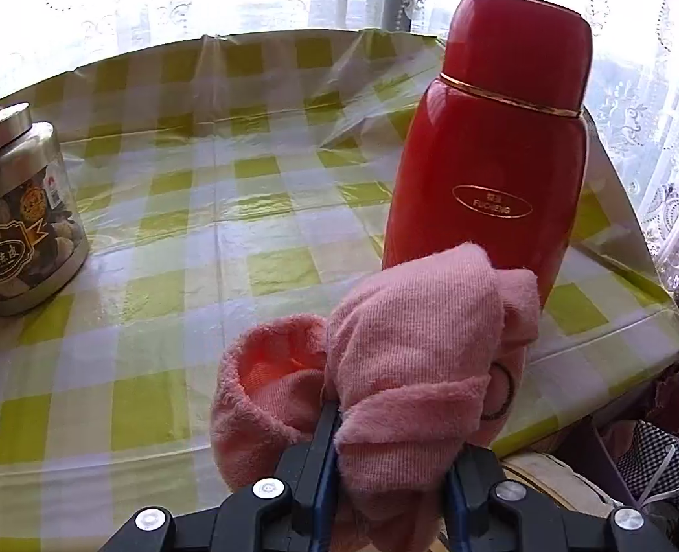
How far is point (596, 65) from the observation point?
677 mm

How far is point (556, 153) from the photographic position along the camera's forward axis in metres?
0.193

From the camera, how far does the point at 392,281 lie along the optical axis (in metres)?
0.107

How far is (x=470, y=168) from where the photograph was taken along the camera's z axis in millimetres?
206

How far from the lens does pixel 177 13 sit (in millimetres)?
520

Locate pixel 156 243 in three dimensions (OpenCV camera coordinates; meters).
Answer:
(-0.182, -0.034, 0.366)

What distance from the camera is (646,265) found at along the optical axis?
1.100ft

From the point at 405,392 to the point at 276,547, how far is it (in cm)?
4.4

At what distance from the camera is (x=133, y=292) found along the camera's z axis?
0.312m

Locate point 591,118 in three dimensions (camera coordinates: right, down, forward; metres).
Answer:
(0.286, -0.193, 0.374)

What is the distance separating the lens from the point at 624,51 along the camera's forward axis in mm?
633

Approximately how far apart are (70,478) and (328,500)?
21.1cm

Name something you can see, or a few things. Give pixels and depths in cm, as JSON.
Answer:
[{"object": "yellow checked cloth", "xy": [199, 224], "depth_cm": 39.2}, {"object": "red thermos", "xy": [491, 166], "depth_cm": 20.1}, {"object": "pink towel", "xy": [394, 354], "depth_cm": 9.3}]

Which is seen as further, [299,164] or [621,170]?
[621,170]

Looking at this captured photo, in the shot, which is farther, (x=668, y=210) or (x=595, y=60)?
(x=668, y=210)

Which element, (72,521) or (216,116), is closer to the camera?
(72,521)

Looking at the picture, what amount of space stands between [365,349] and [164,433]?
18.2 cm

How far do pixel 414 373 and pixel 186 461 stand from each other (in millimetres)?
177
